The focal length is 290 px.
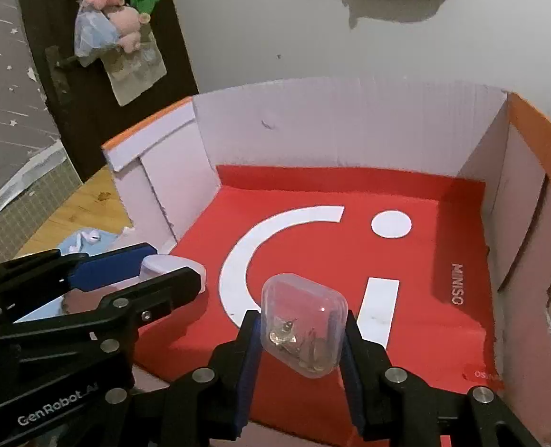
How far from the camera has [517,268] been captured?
0.13 metres

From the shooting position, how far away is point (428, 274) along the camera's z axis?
175 millimetres

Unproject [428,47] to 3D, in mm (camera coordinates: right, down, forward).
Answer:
(569, -698, 874)

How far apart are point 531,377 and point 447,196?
168 millimetres

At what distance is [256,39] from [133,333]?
1407 millimetres

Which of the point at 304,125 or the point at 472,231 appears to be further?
the point at 304,125

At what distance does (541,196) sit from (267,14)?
4.403 ft

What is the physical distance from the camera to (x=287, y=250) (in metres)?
0.23

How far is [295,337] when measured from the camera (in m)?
0.10

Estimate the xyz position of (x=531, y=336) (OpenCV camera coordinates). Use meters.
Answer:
(0.123, 0.052, 0.093)

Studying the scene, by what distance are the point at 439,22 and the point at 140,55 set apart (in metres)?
1.25

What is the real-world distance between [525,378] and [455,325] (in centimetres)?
5.8

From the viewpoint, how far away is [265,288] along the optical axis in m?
0.11

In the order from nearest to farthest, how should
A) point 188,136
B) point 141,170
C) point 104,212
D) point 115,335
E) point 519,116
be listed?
1. point 115,335
2. point 519,116
3. point 141,170
4. point 188,136
5. point 104,212

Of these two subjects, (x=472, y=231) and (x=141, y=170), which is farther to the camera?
(x=141, y=170)

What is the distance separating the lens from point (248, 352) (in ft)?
0.29

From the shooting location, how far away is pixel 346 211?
0.24 metres

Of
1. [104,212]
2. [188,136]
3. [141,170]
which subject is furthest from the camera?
[104,212]

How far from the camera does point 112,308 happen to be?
0.327ft

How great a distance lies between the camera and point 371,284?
0.18 m

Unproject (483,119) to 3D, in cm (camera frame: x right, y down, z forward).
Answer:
(14.9, -8.0, 16.6)

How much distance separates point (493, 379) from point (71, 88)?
4.456 feet

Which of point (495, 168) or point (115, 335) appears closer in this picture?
point (115, 335)
